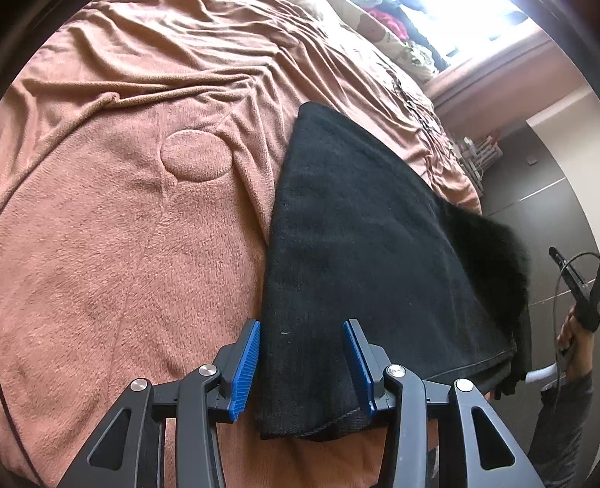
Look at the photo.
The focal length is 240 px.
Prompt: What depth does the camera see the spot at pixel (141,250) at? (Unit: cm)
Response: 10.7 cm.

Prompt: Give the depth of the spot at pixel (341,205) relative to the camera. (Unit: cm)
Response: The depth is 18.1 cm.

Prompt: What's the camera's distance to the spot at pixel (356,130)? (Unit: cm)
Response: The spot at pixel (356,130) sits about 23.6 cm away.

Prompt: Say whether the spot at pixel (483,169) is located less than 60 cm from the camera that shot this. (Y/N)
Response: N

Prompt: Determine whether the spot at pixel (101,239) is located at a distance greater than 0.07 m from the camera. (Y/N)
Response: Y

